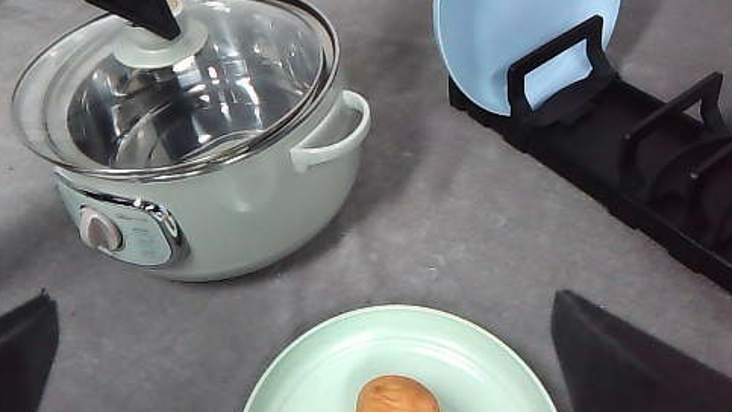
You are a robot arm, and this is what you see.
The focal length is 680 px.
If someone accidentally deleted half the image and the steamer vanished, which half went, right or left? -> Left.
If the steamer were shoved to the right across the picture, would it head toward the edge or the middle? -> The middle.
